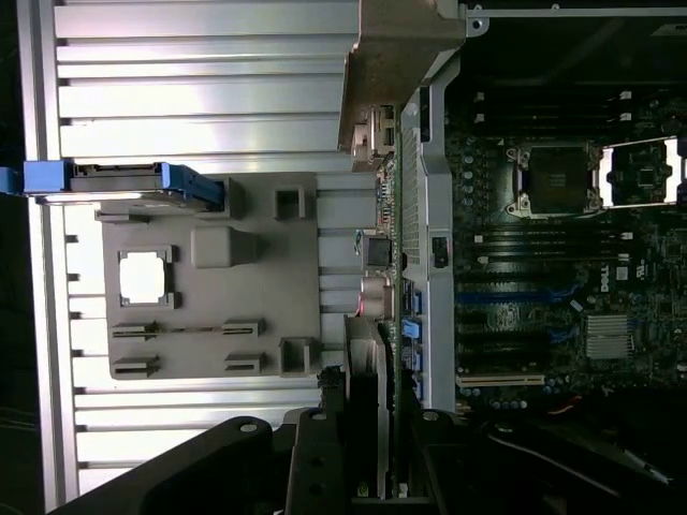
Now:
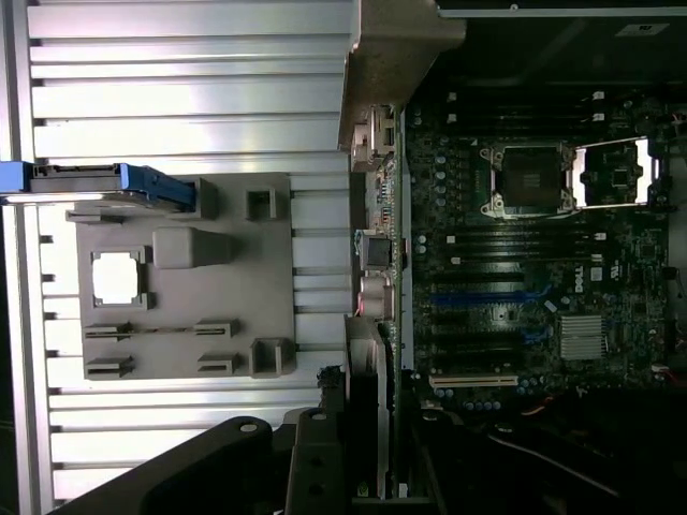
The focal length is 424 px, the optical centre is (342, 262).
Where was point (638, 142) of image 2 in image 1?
[667, 141]
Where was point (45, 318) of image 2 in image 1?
[71, 317]
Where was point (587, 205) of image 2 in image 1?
[614, 205]
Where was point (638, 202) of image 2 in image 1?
[667, 201]
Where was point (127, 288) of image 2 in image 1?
[153, 287]
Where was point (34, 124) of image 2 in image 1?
[61, 124]
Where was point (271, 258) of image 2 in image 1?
[297, 257]
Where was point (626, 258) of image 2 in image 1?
[652, 257]
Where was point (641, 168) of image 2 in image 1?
[670, 168]
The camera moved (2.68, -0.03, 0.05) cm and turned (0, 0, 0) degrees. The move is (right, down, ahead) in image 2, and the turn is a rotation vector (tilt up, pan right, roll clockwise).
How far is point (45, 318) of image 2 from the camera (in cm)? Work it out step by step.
Same point in image 1: (71, 317)
Lens distortion: small
Without the rotation = (71, 317) rotated by (0, 0, 0) degrees = (71, 317)
Disparity in x = 71 - 45 = 26 px
Pixels from centre = 71 - 342 = -271 px
Depth = (focal length * move right - pixels from centre * move ahead) / disparity = (424 * 2.68 - (-271) * 0.05) / 26 = (1136.32 - (-13.55)) / 26 = 1149.87 / 26 = 44.2 cm
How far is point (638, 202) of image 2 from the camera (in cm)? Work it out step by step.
Same point in image 1: (667, 201)
Lens distortion: small
Without the rotation = (667, 201) rotated by (0, 0, 0) degrees = (667, 201)
Disparity in x = 667 - 638 = 29 px
Pixels from centre = 667 - 342 = 325 px
Depth = (focal length * move right - pixels from centre * move ahead) / disparity = (424 * 2.68 - 325 * 0.05) / 29 = (1136.32 - 16.25) / 29 = 1120.07 / 29 = 38.6 cm
